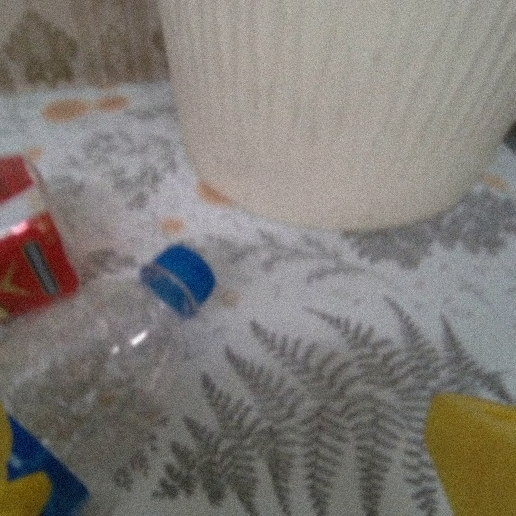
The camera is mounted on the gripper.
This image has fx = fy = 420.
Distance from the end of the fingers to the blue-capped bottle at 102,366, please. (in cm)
10.5 centimetres
